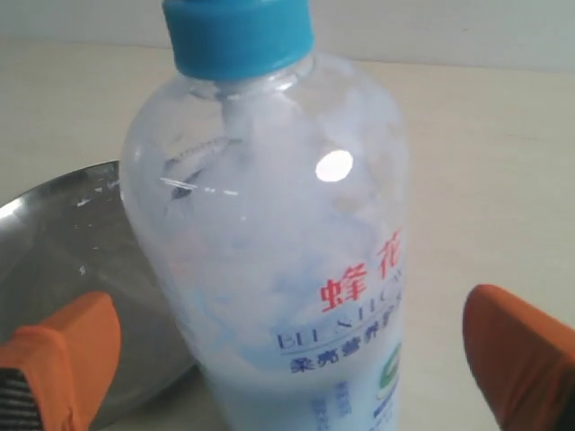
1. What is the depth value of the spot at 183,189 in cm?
around 11.2 centimeters
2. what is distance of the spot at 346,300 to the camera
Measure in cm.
around 12.2 centimeters
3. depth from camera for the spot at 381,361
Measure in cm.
around 10.1 centimeters
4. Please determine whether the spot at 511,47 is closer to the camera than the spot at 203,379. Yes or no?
no
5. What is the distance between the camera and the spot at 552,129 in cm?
around 40.5 centimeters
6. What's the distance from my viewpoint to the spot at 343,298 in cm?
around 12.1 centimeters
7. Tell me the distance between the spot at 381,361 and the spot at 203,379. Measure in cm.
around 4.0 centimeters
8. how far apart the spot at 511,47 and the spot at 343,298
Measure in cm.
around 47.0 centimeters
